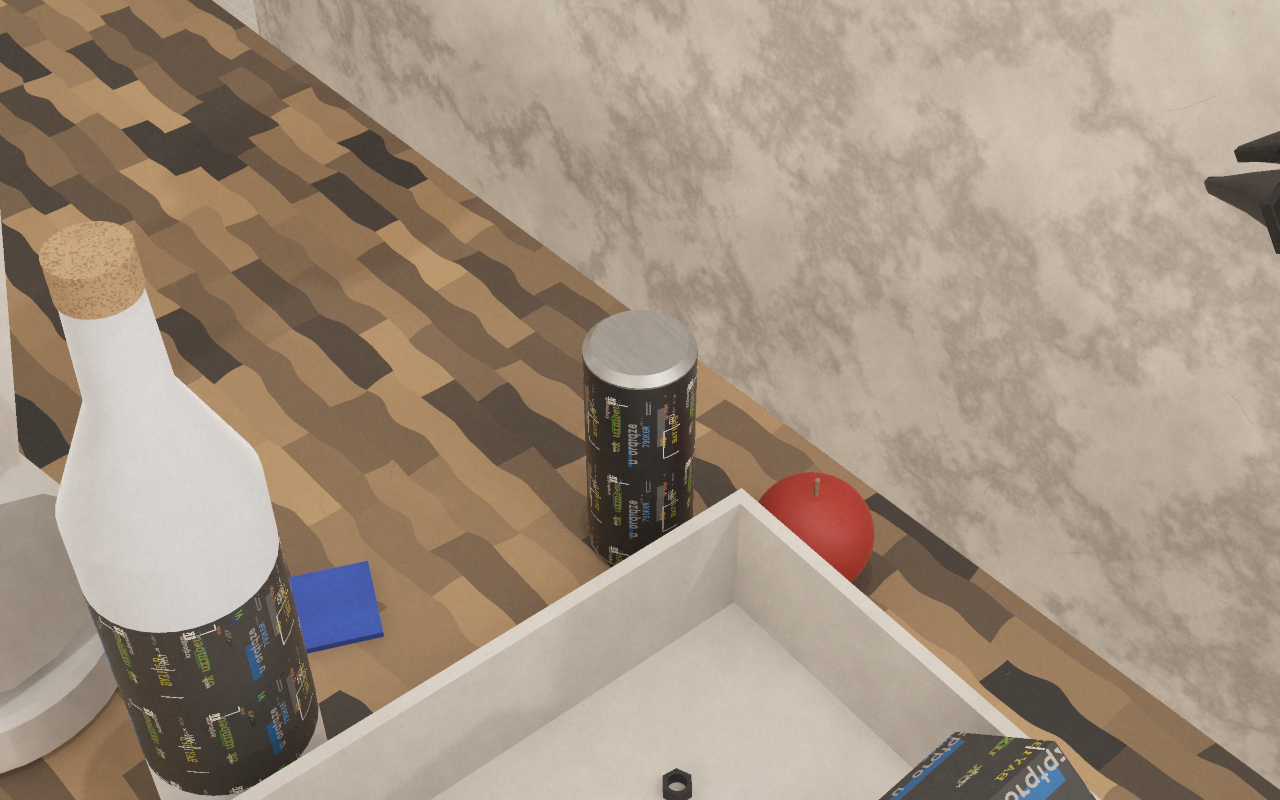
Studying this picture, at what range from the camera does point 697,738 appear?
0.743 m

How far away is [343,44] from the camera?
154.2cm

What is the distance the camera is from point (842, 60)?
102.2cm

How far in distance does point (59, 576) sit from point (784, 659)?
33.2 centimetres

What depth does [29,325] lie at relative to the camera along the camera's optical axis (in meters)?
0.953

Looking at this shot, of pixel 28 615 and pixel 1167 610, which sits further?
pixel 1167 610

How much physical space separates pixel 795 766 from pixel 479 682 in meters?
0.151

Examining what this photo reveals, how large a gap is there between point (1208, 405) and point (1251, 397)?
0.031m

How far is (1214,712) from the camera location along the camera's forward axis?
1.045 meters

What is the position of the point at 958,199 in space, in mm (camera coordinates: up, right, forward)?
(124, 196, 1001)

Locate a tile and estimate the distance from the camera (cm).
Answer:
[336,606], 79.7 cm

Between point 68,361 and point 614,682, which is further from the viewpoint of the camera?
point 68,361

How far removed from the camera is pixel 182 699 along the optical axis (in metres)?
0.631

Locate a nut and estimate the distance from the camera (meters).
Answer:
(679, 778), 0.724 meters

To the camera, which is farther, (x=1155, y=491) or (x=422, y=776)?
(x=1155, y=491)

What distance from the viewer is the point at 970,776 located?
1.893 feet

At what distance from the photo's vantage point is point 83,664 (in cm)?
73.5

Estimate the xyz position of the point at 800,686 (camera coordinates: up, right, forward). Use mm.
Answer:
(-135, 75, 763)

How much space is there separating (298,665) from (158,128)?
21.65 inches
